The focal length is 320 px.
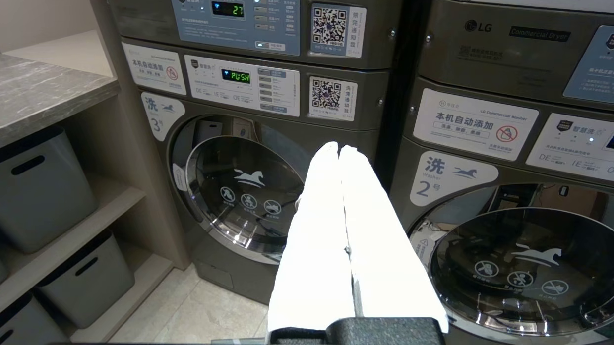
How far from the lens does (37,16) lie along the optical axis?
1.116 meters

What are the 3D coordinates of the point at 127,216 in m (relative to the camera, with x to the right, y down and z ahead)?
(-0.739, 0.182, 1.329)

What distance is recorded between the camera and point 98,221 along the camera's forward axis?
3.516ft

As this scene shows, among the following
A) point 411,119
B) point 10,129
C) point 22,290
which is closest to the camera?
point 411,119

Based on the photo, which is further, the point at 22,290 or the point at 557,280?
the point at 22,290

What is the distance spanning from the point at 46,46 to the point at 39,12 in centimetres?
12.4

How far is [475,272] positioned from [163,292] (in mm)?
1171

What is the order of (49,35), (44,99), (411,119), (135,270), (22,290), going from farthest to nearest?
(135,270) → (49,35) → (22,290) → (44,99) → (411,119)

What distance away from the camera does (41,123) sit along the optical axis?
2.506 ft

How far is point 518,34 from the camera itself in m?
0.491

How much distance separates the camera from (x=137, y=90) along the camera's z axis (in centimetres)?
89.5

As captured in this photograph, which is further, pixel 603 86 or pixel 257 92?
pixel 257 92

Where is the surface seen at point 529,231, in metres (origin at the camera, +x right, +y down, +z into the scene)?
(0.482, 0.129, 0.695)

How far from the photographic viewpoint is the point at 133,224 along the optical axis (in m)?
1.358

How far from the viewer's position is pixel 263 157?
862mm

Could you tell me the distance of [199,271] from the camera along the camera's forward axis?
4.479 ft

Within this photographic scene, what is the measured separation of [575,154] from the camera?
55.6cm

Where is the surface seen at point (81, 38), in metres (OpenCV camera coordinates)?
(-0.812, -0.483, 1.168)

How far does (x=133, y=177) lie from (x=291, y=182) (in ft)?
2.066

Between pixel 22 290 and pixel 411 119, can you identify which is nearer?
pixel 411 119

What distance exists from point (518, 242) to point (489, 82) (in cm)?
39.3

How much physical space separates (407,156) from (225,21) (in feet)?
1.537

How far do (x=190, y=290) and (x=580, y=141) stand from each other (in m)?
1.352
